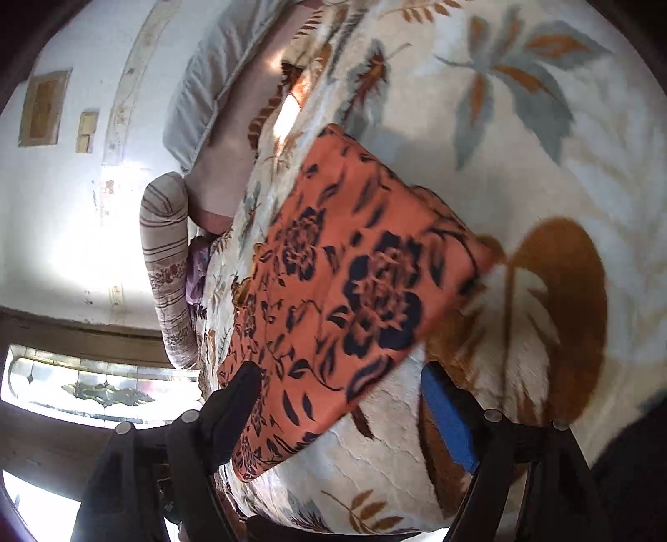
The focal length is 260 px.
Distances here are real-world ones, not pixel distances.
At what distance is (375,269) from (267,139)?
524 mm

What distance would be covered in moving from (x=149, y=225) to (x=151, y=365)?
95.8 cm

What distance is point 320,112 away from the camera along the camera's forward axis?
0.994 feet

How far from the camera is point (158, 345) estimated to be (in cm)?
116.2

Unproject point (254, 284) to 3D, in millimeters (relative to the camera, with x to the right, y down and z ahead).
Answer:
(-121, -13, 361)

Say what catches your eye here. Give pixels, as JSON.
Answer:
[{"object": "window", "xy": [96, 392]}]

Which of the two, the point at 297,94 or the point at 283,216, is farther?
the point at 297,94

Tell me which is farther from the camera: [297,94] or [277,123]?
[277,123]

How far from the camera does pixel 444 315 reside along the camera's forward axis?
11.2 centimetres

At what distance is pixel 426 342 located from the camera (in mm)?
138

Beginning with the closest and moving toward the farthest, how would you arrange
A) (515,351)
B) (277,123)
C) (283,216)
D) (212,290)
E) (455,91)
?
1. (515,351)
2. (455,91)
3. (283,216)
4. (277,123)
5. (212,290)

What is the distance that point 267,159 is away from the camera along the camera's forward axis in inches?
18.50

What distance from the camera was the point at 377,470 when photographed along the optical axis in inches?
5.96

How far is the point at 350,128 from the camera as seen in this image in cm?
24.0

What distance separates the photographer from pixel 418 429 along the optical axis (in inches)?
5.22

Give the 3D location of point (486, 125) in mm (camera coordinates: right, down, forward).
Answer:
(88, -100, 109)

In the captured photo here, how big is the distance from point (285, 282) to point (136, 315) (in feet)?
4.764

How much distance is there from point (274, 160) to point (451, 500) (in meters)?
0.545
